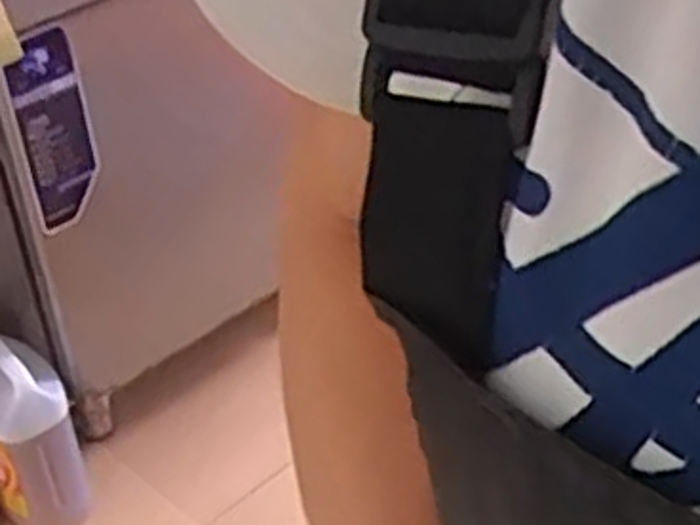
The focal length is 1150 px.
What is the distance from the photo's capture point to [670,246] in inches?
6.57

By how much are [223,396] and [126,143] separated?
48.9 centimetres

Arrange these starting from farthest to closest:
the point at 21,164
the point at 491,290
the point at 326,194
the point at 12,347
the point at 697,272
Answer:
the point at 12,347
the point at 21,164
the point at 326,194
the point at 491,290
the point at 697,272

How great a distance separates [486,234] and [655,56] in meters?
0.041

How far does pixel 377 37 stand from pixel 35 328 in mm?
1512

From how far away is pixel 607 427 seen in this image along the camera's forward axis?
0.175 metres

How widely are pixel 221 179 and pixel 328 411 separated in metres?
1.359

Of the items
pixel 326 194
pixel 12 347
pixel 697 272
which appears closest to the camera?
pixel 697 272

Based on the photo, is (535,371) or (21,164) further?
(21,164)

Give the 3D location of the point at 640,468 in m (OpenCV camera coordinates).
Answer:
(0.043, 0.031, 0.172)

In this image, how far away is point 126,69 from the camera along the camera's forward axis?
57.70 inches

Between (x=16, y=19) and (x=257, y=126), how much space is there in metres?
0.515

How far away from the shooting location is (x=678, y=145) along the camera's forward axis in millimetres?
164

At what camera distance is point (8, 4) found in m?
1.268

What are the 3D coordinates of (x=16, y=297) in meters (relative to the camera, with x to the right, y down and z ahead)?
(-0.560, 0.058, 1.895)

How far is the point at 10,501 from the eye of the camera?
159.4 cm

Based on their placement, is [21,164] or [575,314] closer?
[575,314]

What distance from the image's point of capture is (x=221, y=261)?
1714mm

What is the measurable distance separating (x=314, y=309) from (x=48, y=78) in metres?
1.095

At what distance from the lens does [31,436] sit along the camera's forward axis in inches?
61.30

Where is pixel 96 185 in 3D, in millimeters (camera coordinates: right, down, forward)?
(-331, -100, 1486)

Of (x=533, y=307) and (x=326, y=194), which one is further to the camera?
(x=326, y=194)

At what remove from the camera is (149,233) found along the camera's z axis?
1.595 metres
